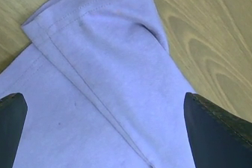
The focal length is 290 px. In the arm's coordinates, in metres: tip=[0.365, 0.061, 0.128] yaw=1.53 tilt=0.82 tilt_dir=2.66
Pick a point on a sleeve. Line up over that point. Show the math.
Sleeve: pixel (106, 41)
Going straight down, the gripper lands at: (55, 66)
Gap right in the image ≈ 0.047 m
Gap up in the image ≈ 0.020 m
Image right, in the arm's axes = (cos(yaw), sin(yaw)) = (cos(1.53), sin(1.53)) = (0.041, 0.999)
Image up, in the arm's axes = (-sin(yaw), cos(yaw)) = (-0.999, 0.041)
Move = gap right * image right + gap up * image up = 0.047 * (0.041, 0.999) + 0.020 * (-0.999, 0.041) = (-0.018, 0.048) m
New position = tip + move = (0.365, 0.061) + (-0.018, 0.048) = (0.347, 0.109) m
Length of the move = sqrt((-0.018)^2 + 0.048^2) = 0.051 m
Already lined up (within 0.02 m)? 0.051 >= 0.02, so no
